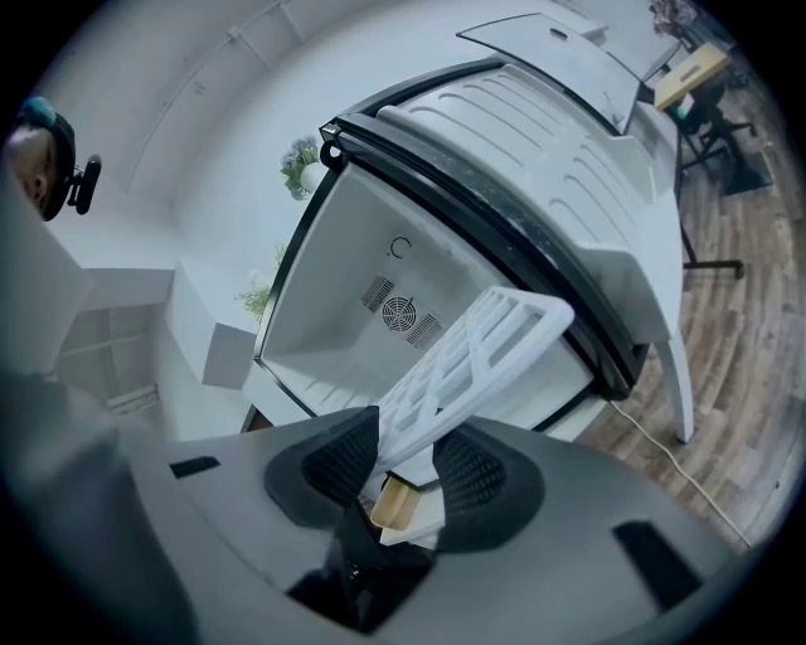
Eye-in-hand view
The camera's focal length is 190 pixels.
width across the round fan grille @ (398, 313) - 77 millimetres
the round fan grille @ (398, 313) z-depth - 432 millimetres
